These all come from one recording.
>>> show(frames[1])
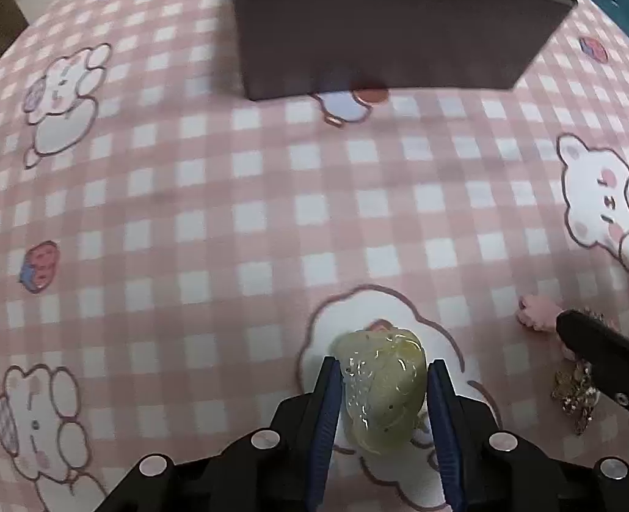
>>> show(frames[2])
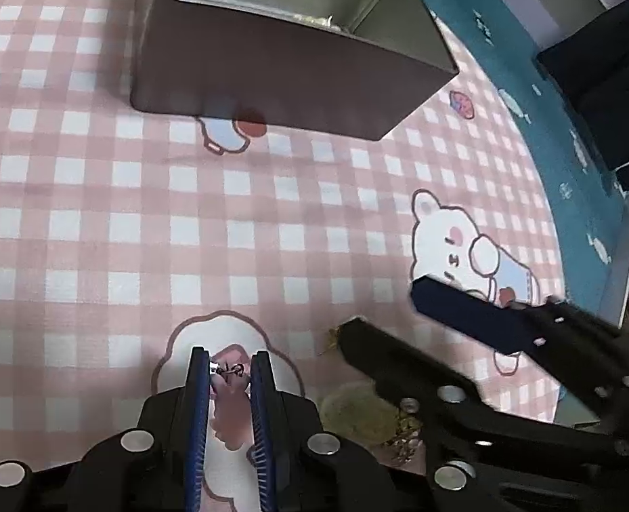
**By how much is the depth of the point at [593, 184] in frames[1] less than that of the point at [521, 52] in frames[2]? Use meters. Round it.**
1.04 m

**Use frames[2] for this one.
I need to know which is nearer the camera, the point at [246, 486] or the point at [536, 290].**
the point at [246, 486]

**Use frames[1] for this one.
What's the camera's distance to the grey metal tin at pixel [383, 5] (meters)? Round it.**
0.11 m

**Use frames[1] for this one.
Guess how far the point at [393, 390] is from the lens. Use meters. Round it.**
0.11 m

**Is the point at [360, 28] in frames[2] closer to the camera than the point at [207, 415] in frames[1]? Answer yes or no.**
no

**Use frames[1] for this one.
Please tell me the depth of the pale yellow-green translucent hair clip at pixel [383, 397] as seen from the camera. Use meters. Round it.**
0.11 m

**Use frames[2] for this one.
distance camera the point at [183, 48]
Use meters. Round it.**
0.13 m

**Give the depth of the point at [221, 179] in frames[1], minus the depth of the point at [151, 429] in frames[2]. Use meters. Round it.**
0.07 m

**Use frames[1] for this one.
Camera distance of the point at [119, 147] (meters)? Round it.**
0.15 m

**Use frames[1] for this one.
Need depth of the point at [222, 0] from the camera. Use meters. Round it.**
0.18 m

